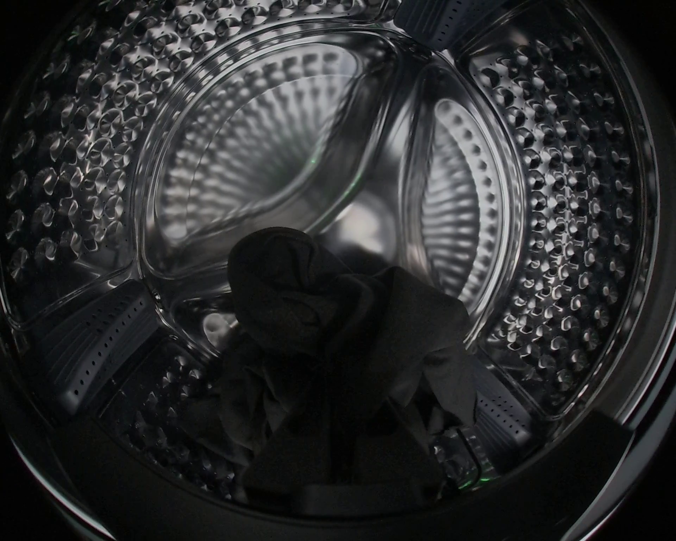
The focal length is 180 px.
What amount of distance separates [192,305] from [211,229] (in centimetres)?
9.7

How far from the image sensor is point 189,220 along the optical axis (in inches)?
5.98

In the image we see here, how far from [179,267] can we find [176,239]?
31 millimetres

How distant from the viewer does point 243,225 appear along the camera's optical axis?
153mm

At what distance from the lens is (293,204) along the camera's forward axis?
15.1 cm

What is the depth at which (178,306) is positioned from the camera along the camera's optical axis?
175 millimetres

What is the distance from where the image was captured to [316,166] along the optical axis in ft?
0.470

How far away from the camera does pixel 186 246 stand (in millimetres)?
160

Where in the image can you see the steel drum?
[550,211]

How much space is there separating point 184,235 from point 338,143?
0.585 feet

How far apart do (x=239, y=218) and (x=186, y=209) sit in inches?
2.56

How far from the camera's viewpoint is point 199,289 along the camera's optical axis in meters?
0.172

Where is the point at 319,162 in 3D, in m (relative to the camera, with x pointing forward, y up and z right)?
(0.143, 0.091, -0.014)

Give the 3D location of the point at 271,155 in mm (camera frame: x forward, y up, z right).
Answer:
(142, 102, -58)

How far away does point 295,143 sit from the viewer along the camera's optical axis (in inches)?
5.46
